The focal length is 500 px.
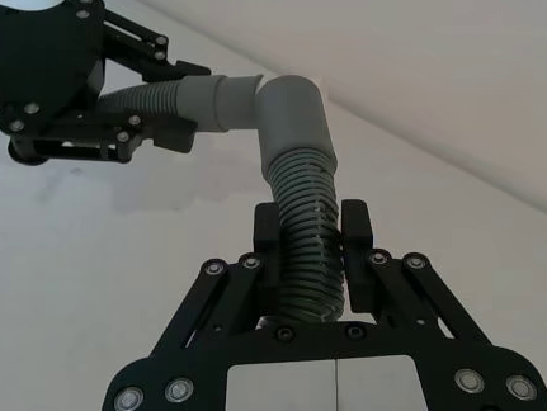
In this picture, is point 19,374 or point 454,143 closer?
point 19,374

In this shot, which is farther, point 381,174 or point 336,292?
point 381,174

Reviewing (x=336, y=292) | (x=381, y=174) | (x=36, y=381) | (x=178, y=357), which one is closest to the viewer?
(x=178, y=357)

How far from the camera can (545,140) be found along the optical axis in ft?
1.366

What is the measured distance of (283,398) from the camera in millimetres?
108

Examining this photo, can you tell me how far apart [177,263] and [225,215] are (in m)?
0.057

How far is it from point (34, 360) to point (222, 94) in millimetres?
223

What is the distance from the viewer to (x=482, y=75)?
0.422 m

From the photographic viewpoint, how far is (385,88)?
505 millimetres

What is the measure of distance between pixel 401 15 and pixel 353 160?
141 millimetres

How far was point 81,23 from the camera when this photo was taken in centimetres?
22.7

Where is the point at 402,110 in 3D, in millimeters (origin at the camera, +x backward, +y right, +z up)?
(-504, 133, 98)

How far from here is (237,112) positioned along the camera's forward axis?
210 mm

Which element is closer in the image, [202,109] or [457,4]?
[202,109]

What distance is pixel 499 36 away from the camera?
392 millimetres

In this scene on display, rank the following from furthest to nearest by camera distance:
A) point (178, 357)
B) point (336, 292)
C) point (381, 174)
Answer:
point (381, 174), point (336, 292), point (178, 357)

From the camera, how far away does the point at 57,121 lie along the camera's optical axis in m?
0.205

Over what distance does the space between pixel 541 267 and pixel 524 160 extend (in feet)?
0.350

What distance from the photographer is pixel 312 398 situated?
107 mm

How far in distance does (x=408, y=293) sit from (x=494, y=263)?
0.277m

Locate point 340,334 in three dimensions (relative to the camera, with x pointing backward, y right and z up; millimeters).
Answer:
(-122, 16, -31)

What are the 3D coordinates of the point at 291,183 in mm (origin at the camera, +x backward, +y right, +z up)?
(-175, 6, 8)

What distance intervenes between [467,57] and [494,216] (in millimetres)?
140
